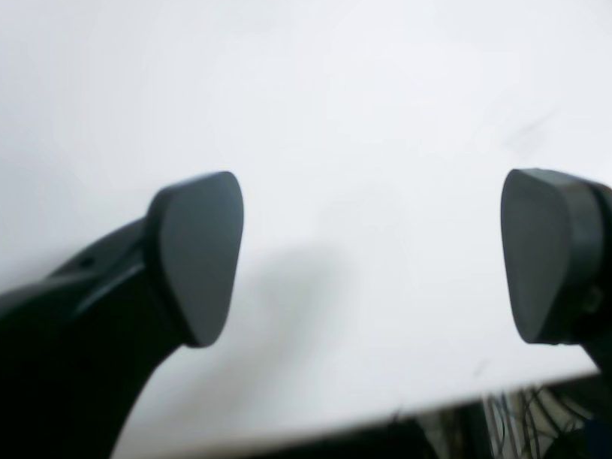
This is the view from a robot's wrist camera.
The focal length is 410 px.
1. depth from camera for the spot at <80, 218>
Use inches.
7.3 inches.
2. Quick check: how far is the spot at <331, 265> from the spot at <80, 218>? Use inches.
4.1 inches.
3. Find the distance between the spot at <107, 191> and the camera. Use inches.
7.3 inches.
